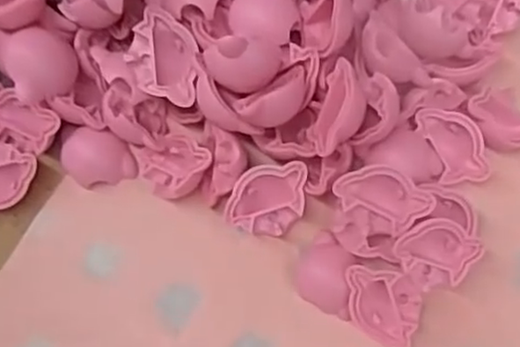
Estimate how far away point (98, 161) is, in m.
0.273
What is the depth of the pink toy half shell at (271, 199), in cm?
27.3
